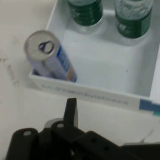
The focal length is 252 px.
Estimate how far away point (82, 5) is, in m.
0.418
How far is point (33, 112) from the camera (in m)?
0.465
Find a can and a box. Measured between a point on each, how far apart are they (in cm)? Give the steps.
Can: at (49, 59), depth ≈ 35.2 cm
Box: at (147, 78), depth ≈ 45.5 cm
Gap in the image plane ≈ 16.3 cm
Depth gap = 45.5 − 35.2 = 10.3 cm
Total distance = √(gap in the image plane² + depth gap²) = √(16.3² + 10.3²) = 19.3 cm
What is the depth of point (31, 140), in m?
0.121
